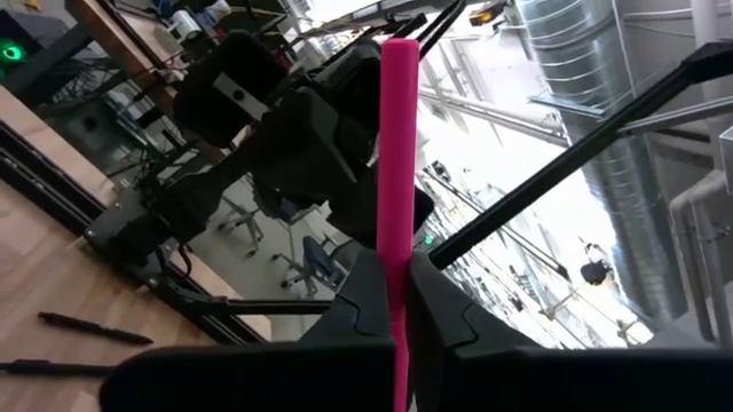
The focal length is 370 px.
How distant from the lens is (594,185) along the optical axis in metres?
2.930

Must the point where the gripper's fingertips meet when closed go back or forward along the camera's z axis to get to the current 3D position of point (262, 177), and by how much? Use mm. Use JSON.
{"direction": "forward", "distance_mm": 119}

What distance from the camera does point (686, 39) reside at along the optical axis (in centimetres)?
209.9

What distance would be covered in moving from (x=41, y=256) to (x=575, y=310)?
4.730m

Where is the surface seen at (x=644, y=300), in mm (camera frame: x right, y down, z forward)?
(2557, 847, 3406)

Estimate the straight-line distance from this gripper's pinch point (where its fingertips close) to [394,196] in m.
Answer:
0.029

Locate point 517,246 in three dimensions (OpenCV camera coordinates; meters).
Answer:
(1.846, 0.465, 4.608)

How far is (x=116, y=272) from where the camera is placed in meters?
0.538

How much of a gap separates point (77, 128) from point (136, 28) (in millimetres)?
779

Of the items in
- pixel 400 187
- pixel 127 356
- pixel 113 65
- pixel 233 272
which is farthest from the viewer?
pixel 233 272

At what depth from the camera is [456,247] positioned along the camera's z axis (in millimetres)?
705

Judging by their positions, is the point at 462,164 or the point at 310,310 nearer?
the point at 310,310

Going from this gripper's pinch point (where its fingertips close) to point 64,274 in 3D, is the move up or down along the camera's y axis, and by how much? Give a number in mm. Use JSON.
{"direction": "down", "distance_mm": 62}

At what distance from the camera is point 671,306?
329.1cm

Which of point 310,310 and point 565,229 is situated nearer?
point 310,310

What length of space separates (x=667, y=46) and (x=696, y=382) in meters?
2.968

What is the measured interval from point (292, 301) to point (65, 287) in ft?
1.077

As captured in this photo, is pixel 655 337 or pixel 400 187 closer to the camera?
pixel 400 187

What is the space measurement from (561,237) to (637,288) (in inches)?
35.70

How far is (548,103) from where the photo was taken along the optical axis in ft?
9.067

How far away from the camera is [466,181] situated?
16.289ft

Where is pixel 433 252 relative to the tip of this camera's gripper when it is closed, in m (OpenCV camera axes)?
(0.113, 0.063, 0.600)

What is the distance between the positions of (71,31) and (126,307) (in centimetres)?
128.8

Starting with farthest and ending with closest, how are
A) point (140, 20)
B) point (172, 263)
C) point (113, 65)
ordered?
1. point (113, 65)
2. point (140, 20)
3. point (172, 263)

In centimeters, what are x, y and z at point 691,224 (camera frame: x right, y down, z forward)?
(196.9, 9.5, 223.9)

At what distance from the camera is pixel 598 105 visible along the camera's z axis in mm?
2444

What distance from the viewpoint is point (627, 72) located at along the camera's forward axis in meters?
2.320
